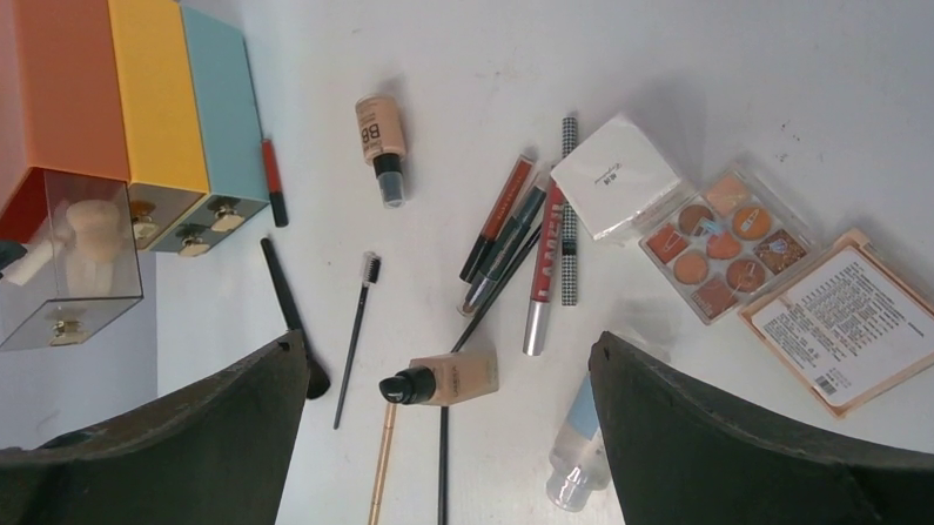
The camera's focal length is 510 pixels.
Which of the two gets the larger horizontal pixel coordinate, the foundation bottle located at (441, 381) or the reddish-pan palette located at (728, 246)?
the reddish-pan palette
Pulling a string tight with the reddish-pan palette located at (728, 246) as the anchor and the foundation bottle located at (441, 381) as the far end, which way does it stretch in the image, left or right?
left
